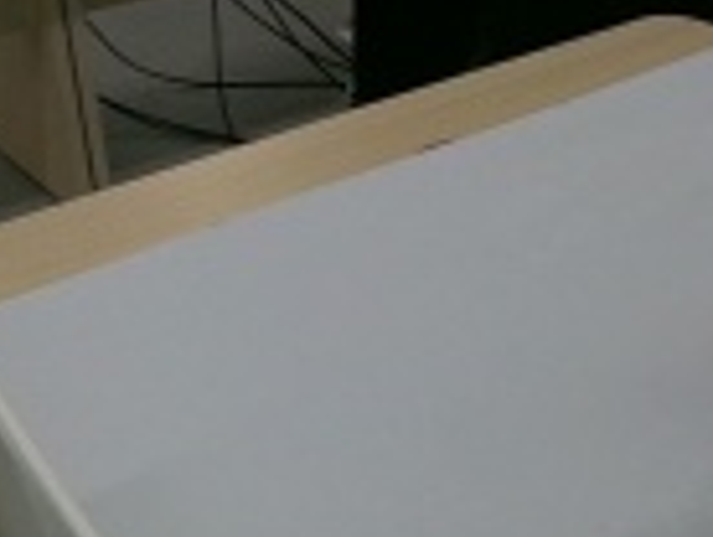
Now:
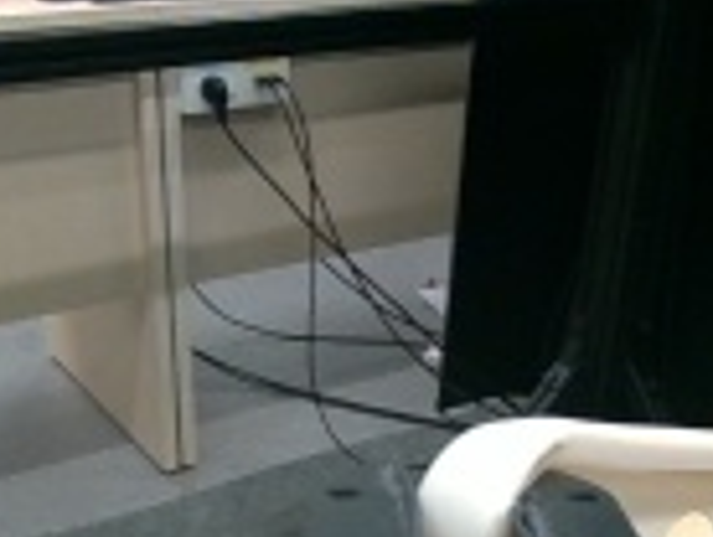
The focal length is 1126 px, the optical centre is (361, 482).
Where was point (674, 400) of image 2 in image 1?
hidden
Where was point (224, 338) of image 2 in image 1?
[132, 88]
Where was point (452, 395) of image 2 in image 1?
hidden
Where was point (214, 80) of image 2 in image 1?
out of view
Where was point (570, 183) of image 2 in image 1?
out of view
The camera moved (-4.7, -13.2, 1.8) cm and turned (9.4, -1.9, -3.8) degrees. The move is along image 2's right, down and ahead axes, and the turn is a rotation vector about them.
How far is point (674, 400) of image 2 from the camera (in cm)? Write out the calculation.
In image 1: hidden, so can't triangulate
Estimated depth ≈ 155.8 cm
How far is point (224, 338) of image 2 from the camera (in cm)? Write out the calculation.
In image 1: (132, 88)
Lens distortion: small
Without the rotation = (132, 88) rotated by (-9.4, 1.9, 3.8) degrees = (199, 275)
Shift in y = 275 - 338 = -63 px
Pixels from centre = 275 - 482 = -207 px
Depth = (focal length · move down - pixels from centre · move ahead) / shift = (1126 · (-13.2) - (-207) · 1.8) / (-63) = (-14863.2 - (-372.6)) / (-63) = -14490.6 / (-63) = 230.0 cm
